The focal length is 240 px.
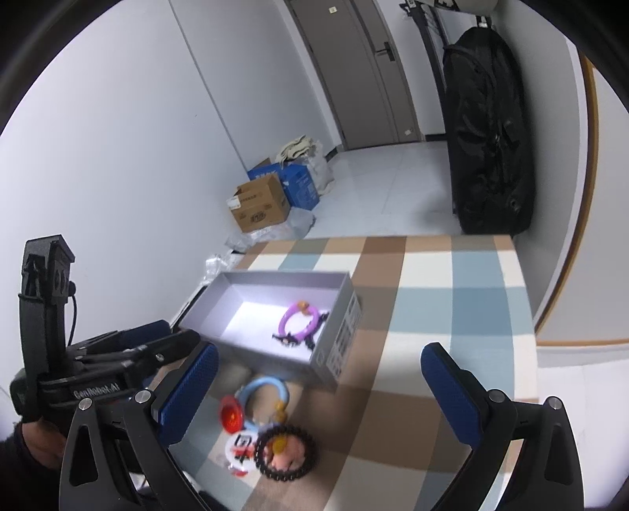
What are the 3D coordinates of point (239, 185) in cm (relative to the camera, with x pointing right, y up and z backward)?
(-47.1, 50.6, -128.3)

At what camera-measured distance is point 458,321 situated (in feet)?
0.675

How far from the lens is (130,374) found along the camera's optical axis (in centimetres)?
9.3

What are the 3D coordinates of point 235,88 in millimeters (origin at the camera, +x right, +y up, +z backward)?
(-542, 1169, -1131)

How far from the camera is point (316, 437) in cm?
17.0

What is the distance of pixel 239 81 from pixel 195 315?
63.82 inches

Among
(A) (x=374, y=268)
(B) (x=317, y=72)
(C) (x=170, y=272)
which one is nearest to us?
(A) (x=374, y=268)

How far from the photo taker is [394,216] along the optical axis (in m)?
1.153

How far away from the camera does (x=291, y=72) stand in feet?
5.268

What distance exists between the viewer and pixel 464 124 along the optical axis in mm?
301

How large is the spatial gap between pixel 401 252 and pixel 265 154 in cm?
147.5

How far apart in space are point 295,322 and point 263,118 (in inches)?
64.40

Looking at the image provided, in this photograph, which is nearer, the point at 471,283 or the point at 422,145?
the point at 471,283

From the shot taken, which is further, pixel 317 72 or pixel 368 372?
pixel 317 72

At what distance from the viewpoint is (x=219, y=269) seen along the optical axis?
3.636 feet

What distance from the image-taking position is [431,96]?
1618mm

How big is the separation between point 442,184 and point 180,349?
1508 millimetres
